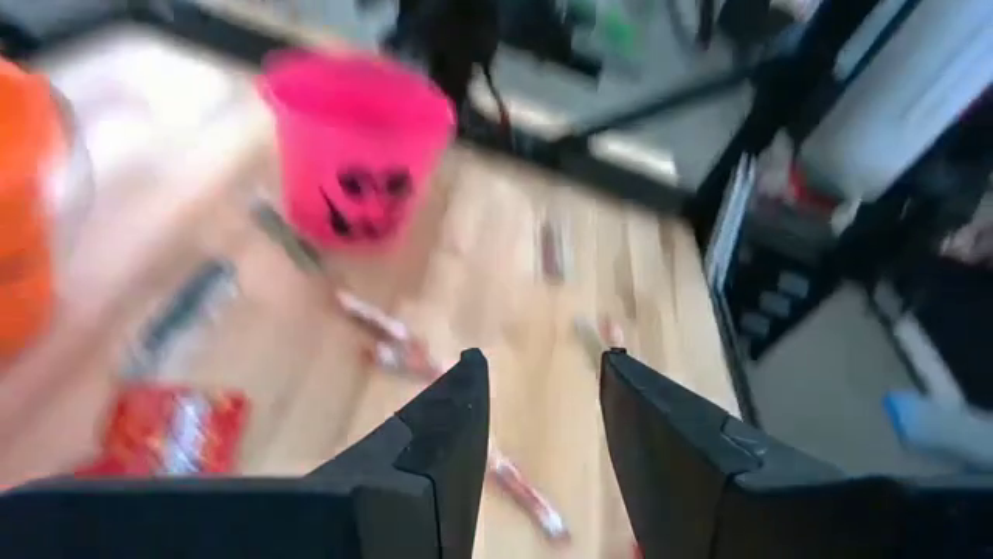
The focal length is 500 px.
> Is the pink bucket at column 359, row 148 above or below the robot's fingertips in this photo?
Above
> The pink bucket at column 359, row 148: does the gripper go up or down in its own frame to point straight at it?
Up
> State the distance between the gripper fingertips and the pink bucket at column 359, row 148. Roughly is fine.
Around 12 inches
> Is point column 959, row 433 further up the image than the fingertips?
No
